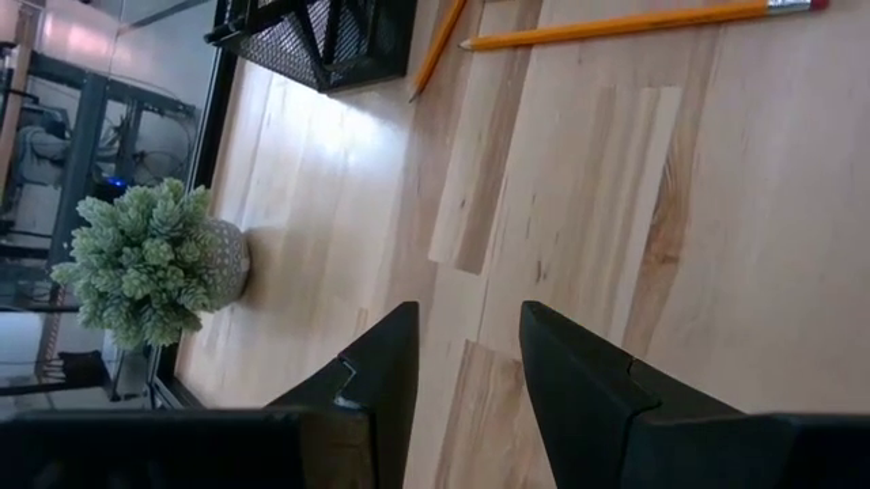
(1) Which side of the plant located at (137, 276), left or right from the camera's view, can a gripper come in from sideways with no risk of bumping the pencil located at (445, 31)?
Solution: left
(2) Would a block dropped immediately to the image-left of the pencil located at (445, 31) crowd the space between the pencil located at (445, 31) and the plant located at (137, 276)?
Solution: yes
